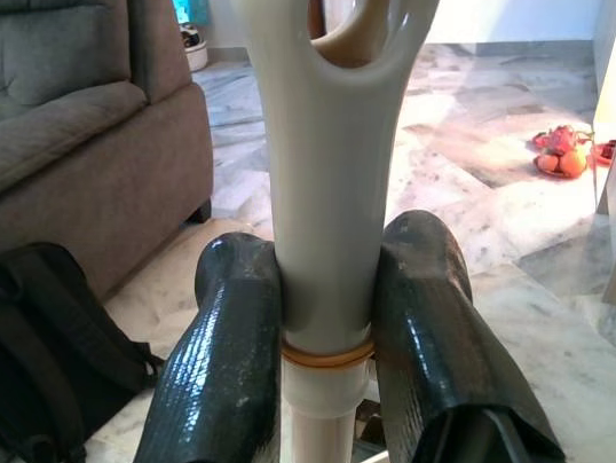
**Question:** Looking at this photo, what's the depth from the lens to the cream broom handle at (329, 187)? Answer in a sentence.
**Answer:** Looking through the camera, the cream broom handle at (329, 187) is about 7.3 centimeters away.

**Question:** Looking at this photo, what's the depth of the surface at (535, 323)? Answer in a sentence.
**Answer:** Looking through the camera, the surface at (535, 323) is about 104.2 centimeters away.

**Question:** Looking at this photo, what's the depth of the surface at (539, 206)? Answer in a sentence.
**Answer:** Looking through the camera, the surface at (539, 206) is about 139.4 centimeters away.

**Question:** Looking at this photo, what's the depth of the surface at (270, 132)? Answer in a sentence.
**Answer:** Looking through the camera, the surface at (270, 132) is about 7.3 centimeters away.

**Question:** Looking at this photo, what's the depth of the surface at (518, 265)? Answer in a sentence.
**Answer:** Looking through the camera, the surface at (518, 265) is about 119.9 centimeters away.

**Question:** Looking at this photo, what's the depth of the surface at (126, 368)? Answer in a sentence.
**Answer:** Looking through the camera, the surface at (126, 368) is about 96.7 centimeters away.

